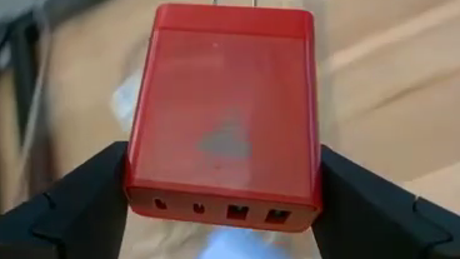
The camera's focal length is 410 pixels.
object width the red charger block	1.7 inches
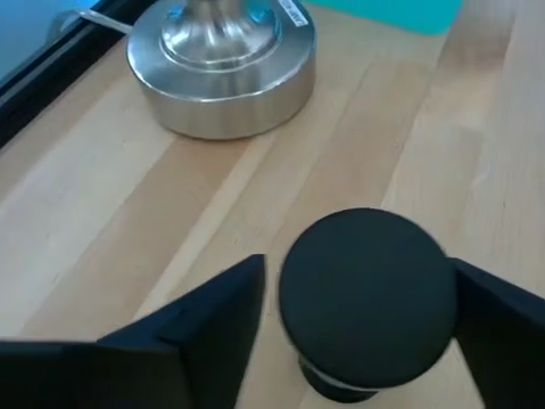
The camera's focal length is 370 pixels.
object width the black cap	1.8 inches
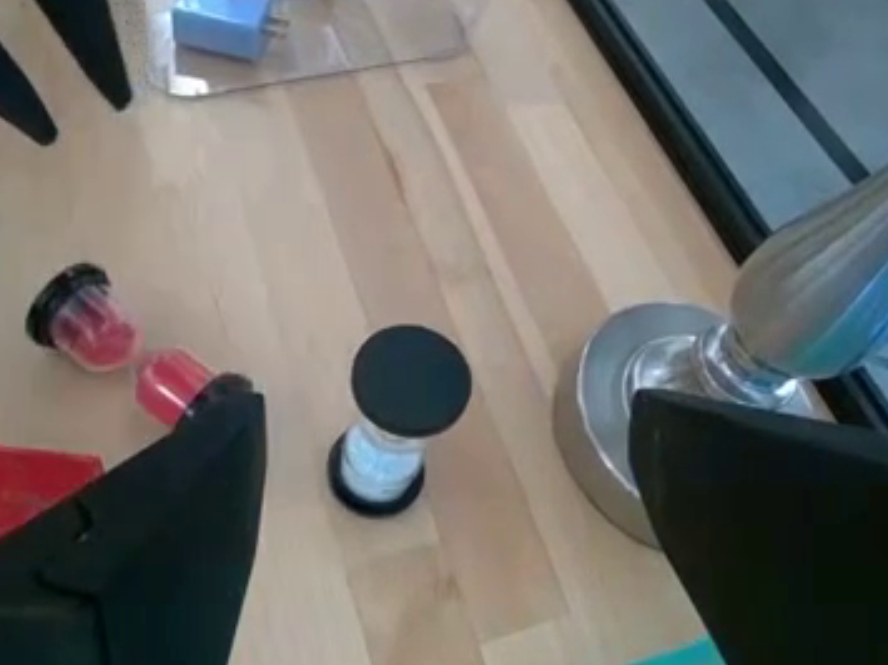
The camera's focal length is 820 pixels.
object width the red timer at pixel [119, 335]	2.0 inches
